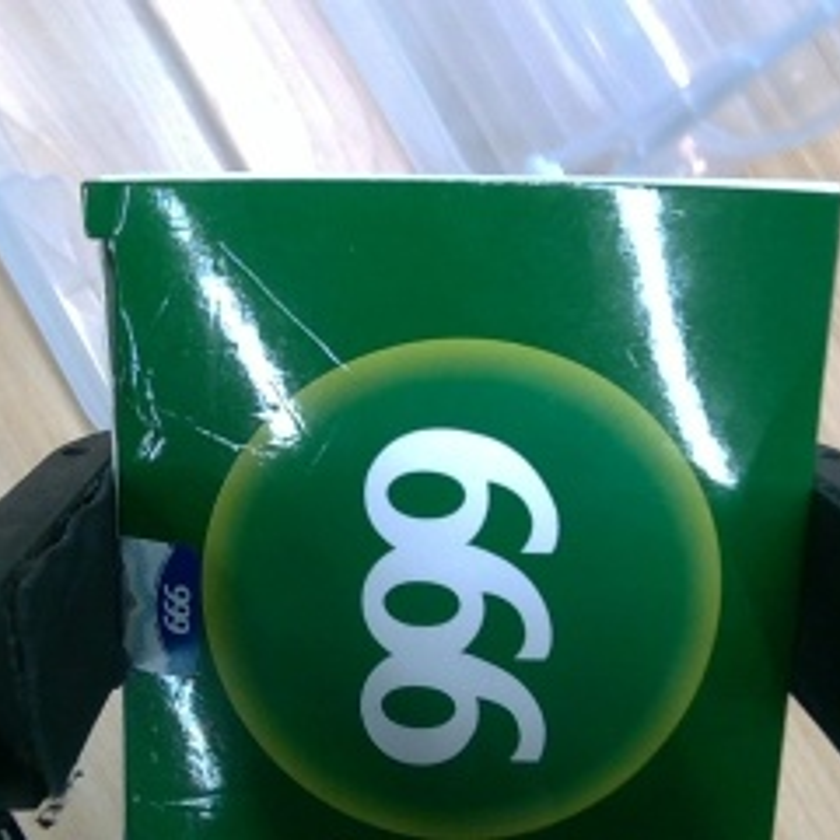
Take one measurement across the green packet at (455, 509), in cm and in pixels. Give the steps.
Physical size ≈ 7.3 cm
Endpoints: (120, 509), (803, 509)
Apparent size = 803 - 120 = 683 px
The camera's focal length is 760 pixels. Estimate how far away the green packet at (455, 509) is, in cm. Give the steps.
Depth = focal length * physical size / apparent size = 760 * 7.3 / 683 = 8.1 cm
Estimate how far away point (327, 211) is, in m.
0.077
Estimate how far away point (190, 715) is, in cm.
8.6
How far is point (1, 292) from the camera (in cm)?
30.2
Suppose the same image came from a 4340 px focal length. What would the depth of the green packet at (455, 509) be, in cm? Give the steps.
Depth = focal length * physical size / apparent size = 4340 * 7.3 / 683 = 46.4 cm
